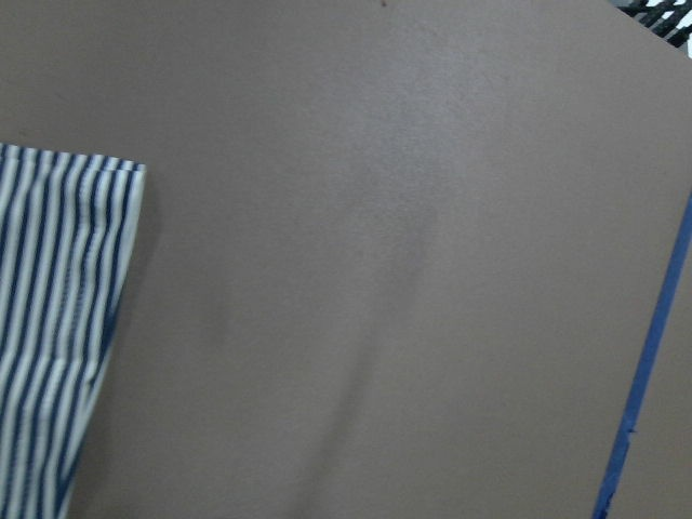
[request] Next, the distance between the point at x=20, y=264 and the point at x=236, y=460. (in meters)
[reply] 0.120 meters.
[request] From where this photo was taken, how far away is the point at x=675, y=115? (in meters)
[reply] 0.304 meters.
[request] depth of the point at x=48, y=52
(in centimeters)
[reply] 20.9 centimeters.
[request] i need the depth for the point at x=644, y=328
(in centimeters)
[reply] 28.5 centimeters.
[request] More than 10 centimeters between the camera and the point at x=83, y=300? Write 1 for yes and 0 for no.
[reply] 1
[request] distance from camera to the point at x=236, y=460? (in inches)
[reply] 8.6 inches.
